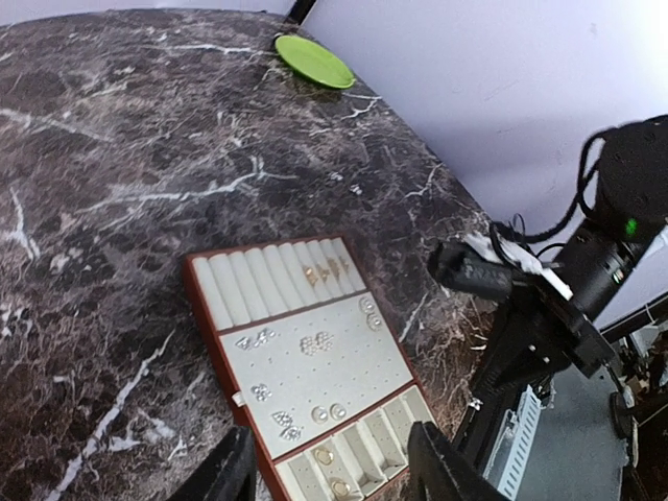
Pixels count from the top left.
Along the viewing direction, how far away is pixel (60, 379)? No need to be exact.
7 inches or so.
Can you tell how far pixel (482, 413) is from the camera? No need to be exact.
The depth is 14 inches.
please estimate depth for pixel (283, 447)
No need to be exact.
Roughly 8 inches from the viewpoint.
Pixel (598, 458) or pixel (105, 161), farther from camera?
pixel (598, 458)
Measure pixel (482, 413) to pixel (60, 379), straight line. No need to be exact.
approx 16 inches
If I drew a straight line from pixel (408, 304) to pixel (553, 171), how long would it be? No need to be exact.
approx 18 inches
